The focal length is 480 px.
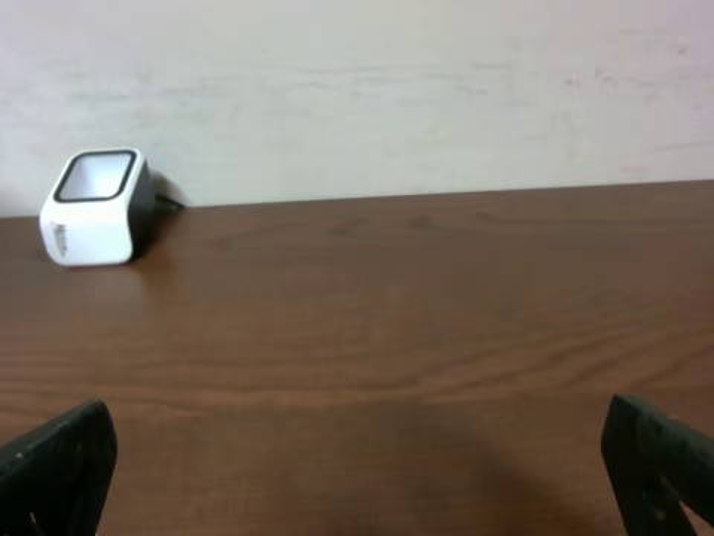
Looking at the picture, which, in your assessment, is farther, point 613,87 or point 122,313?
point 613,87

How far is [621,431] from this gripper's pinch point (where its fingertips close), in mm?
50

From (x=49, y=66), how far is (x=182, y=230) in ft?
0.71

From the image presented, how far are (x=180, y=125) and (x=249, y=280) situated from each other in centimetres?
21.8

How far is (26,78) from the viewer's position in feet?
1.66

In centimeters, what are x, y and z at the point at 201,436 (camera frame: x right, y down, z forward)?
(-9.5, 10.3, 29.3)

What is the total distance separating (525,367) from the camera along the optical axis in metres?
0.33

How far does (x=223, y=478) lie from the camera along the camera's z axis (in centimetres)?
26.8

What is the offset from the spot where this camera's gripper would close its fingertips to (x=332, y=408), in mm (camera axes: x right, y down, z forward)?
(-15, 55, 213)

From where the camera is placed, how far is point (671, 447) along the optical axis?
0.07 metres

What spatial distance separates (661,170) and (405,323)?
0.42m

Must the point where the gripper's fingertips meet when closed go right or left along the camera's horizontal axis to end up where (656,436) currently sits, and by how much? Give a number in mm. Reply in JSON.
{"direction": "right", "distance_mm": 50}

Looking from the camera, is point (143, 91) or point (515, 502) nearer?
point (515, 502)

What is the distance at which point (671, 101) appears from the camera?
21.21 inches

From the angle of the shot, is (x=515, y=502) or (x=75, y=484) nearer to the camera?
(x=75, y=484)

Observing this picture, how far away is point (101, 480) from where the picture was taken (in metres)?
0.09

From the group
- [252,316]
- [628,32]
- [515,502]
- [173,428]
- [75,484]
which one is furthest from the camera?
[628,32]

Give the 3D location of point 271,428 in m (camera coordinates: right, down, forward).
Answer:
(-0.053, 0.099, 0.297)

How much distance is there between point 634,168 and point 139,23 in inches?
22.72

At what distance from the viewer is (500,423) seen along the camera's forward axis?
29.1cm

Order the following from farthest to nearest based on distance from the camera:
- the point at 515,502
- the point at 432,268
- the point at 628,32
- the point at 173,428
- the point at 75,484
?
the point at 628,32, the point at 432,268, the point at 173,428, the point at 515,502, the point at 75,484

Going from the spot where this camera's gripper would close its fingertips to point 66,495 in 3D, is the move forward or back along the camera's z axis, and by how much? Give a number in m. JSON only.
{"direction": "back", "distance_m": 0.017}

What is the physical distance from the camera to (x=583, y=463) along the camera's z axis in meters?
0.27

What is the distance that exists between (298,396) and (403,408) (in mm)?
70

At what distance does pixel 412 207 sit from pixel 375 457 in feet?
1.11

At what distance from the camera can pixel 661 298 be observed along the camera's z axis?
391mm

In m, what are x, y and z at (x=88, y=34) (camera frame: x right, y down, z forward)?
(-0.275, -0.238, 0.486)
